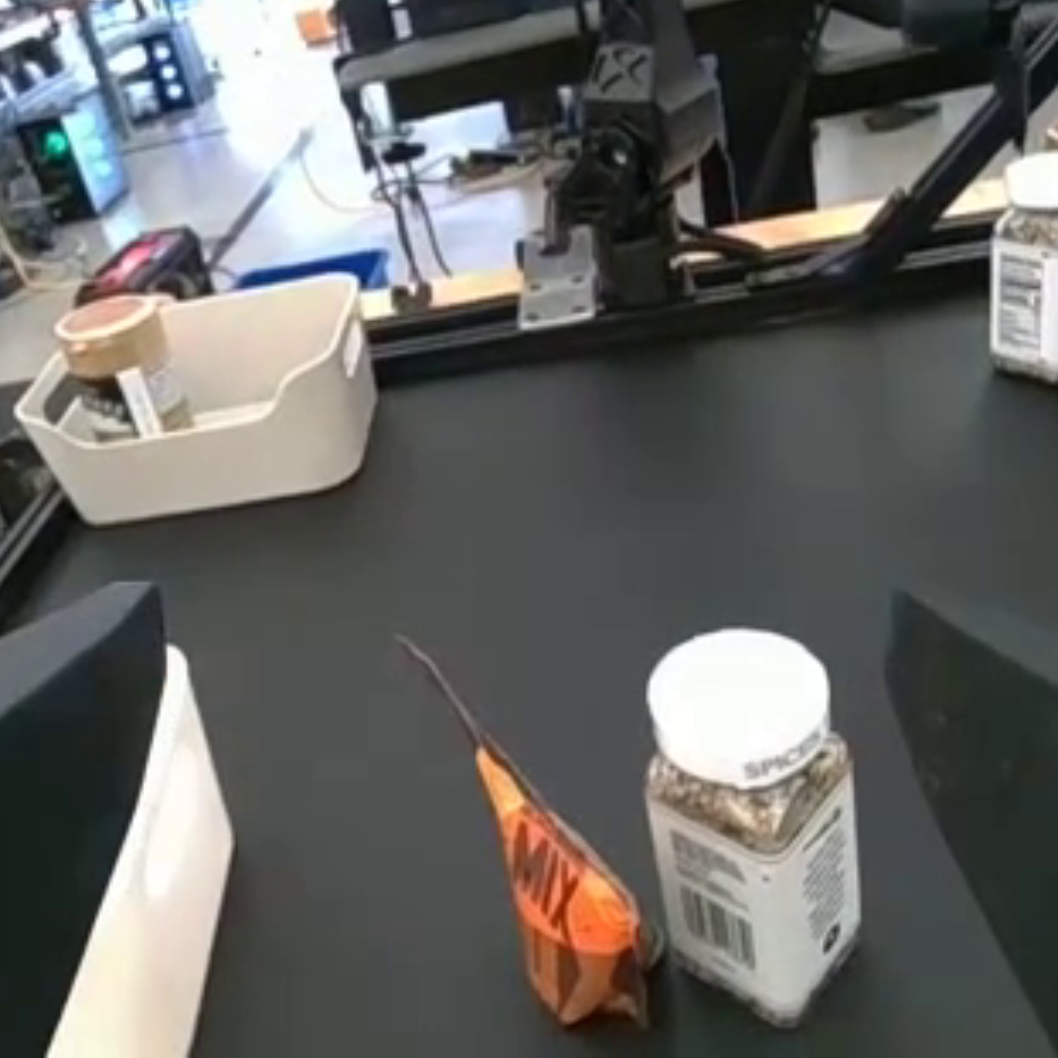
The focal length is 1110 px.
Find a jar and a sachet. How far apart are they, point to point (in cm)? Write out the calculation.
Jar: at (753, 821), depth: about 27.2 cm
Sachet: at (549, 889), depth: about 31.2 cm
Offset across the image: about 5.7 cm
Depth offset = 31.2 - 27.2 = 4.0 cm
Total distance = sqrt(offset across the image^2 + depth offset^2) = sqrt(5.7^2 + 4.0^2) = 7.0 cm
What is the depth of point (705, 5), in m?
0.953
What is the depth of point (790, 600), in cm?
46.5
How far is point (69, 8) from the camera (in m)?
4.699
